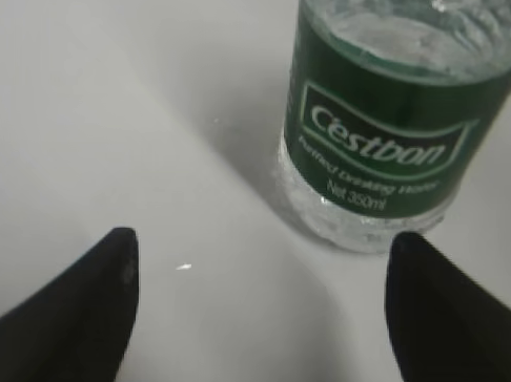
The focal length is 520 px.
how much do we shift the wrist sideways to center the fingers on the bottle at (406,92)
Answer in inches.
1 right
In image space from the wrist cam, does the gripper go up or down toward the bottle at (406,92)?
up
